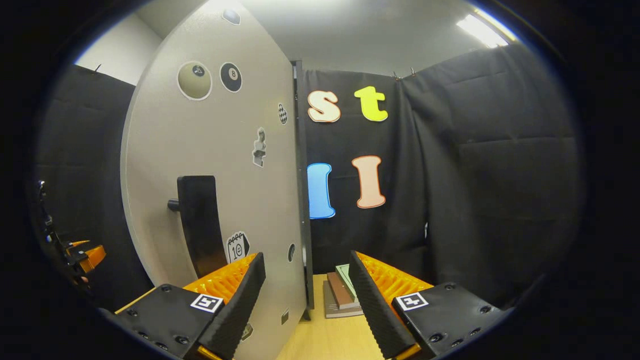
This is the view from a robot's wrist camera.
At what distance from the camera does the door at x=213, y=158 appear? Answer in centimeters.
About 15.9 cm.
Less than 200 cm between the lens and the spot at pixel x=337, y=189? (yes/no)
Yes.
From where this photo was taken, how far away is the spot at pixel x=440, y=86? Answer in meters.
About 0.671 m.
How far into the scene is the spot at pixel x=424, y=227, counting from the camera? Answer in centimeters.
About 79.2 cm.
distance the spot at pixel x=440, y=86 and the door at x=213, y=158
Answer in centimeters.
About 103.8 cm.
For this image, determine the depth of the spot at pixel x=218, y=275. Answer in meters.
About 0.093 m.
